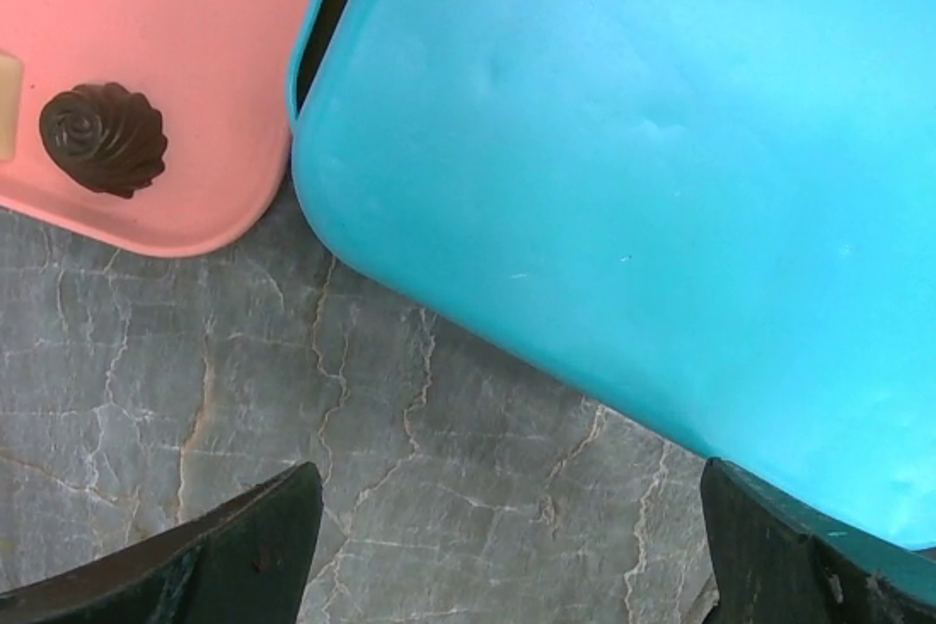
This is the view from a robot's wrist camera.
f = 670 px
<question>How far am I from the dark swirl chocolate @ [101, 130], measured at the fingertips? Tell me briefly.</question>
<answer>roughly 5.3 inches</answer>
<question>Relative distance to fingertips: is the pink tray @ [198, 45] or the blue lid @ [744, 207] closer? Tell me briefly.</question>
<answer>The blue lid, it's closer.</answer>
